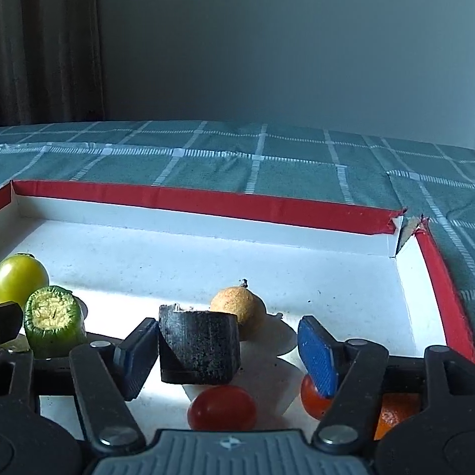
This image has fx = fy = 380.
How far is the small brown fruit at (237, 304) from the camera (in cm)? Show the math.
True span ≈ 2.6 cm
Opposite edges: (222, 289), (259, 326)
Span in the image = √((259 - 222)² + (326 - 289)²) = 52 px
Depth = focal length · true span / span in the image = 380 · 2.6 / 52 = 19.0 cm
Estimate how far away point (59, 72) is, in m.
1.026
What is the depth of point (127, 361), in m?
0.099
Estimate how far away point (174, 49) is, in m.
1.048
